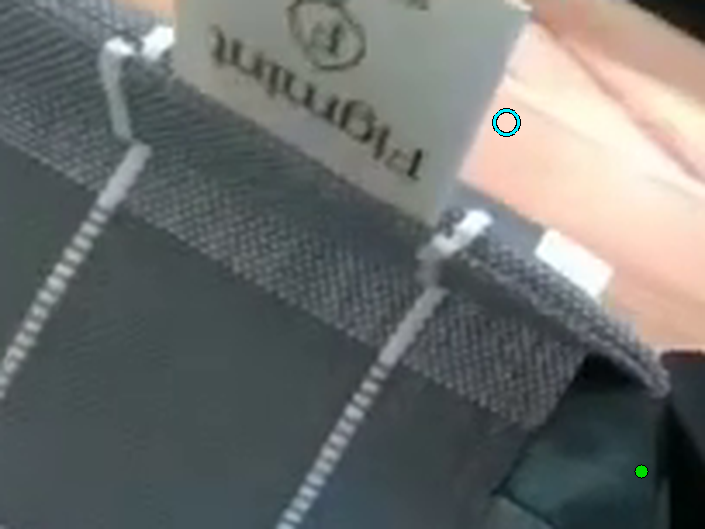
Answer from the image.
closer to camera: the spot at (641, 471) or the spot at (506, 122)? the spot at (641, 471)
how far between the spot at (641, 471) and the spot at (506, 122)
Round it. 8 inches
